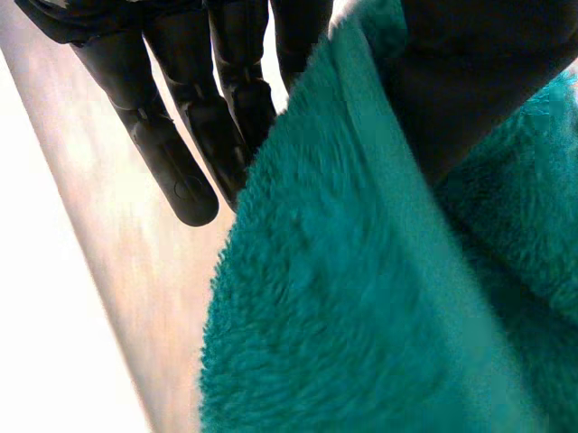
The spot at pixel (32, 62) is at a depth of 0.77 meters.
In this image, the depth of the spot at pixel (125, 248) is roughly 0.57 meters.
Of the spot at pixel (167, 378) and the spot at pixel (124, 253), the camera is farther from the spot at pixel (124, 253).
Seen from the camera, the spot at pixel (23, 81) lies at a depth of 0.75 meters.
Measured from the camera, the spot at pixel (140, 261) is 0.56 meters away.
